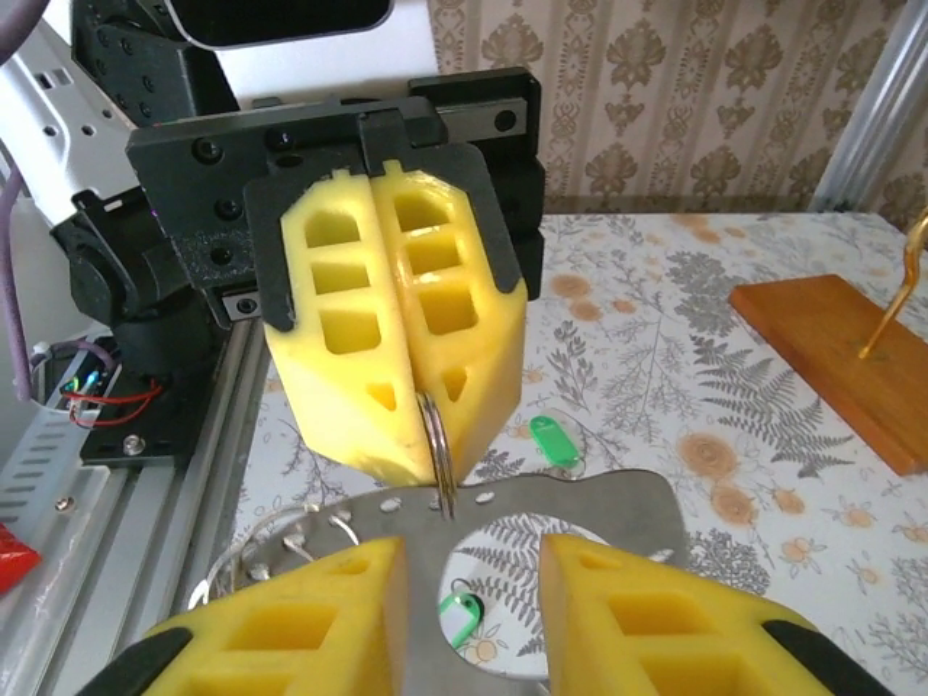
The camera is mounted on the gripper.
Q: Where should a highlight box go to cover the metal plate at column 630, row 506, left or right?
A: right
Q: With pixel x growing to the right, is the gripper's x-coordinate smaller or larger than the green key at column 545, row 428's in the camera image?
A: smaller
